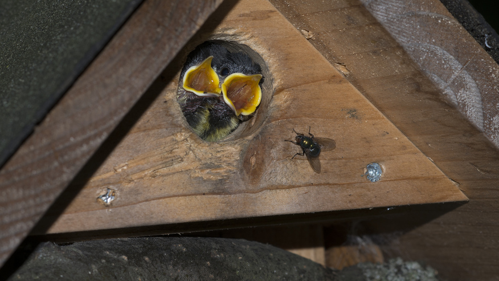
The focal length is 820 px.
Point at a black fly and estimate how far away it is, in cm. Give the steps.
Position in the image: (312, 147)
Endpoints: (293, 130), (332, 150)
Size in pixels = sqrt((332 - 293)^2 + (150 - 130)^2) = 44 px
Physical size: about 1.3 cm
Depth = focal length * physical size / size in pixels = 820 * 1.3 / 44 = 24.2 cm
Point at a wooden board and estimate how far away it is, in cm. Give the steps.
Position in the image: (261, 154)
Endpoints: (43, 222), (391, 123)
Size in pixels = sqrt((391 - 43)^2 + (222 - 123)^2) = 362 px
Physical size: about 10.4 cm
Depth = focal length * physical size / size in pixels = 820 * 10.4 / 362 = 23.6 cm
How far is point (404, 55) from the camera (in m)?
0.21
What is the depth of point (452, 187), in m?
0.24
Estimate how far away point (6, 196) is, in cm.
18.0
